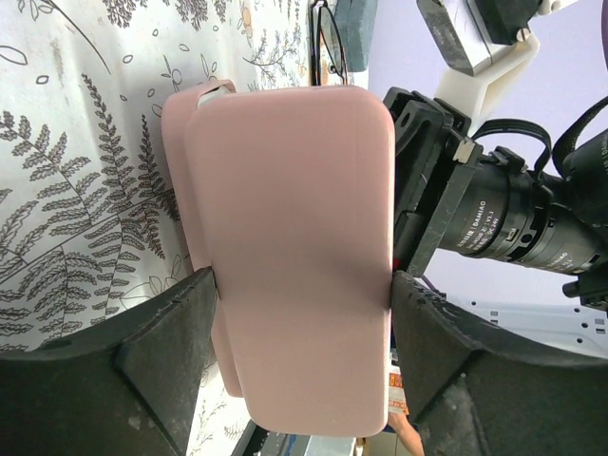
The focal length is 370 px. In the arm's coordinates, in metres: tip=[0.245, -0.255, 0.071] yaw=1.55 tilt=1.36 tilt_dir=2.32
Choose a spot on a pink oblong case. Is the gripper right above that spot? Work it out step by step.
Pink oblong case: pixel (294, 237)
Spot straight below the gripper: (300, 279)
Error right in the picture ≈ -0.013 m
Error up in the picture ≈ 0.019 m
Picture right, in the arm's axes = (cos(yaw), sin(yaw)) = (cos(1.55), sin(1.55)) = (0.021, 1.000)
Picture up, in the arm's axes = (-sin(yaw), cos(yaw)) = (-1.000, 0.021)
Move = error right · picture right + error up · picture up = -0.013 · (0.021, 1.000) + 0.019 · (-1.000, 0.021) = (-0.019, -0.013) m
New position = tip + move = (0.245, -0.255) + (-0.019, -0.013) = (0.226, -0.268) m
Length of the move = √((-0.019)² + (-0.013)²) = 0.023 m
Lined up (within 0.02 m)? 0.023 ≥ 0.02, so no
